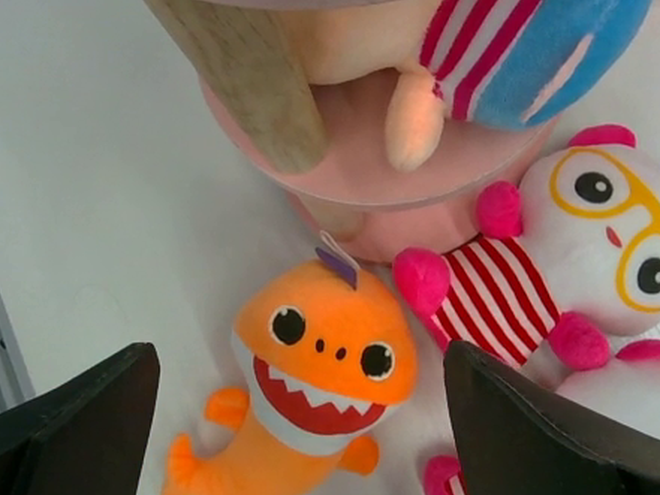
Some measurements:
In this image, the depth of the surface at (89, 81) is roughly 50.6 cm.
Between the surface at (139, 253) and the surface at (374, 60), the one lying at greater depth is the surface at (139, 253).
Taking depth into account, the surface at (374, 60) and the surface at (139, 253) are 31.6 cm apart.
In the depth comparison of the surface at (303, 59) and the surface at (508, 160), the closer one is the surface at (303, 59).
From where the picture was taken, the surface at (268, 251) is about 45.7 cm away.
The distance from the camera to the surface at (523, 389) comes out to 10.7 cm.
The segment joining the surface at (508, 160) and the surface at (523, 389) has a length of 16.4 cm.
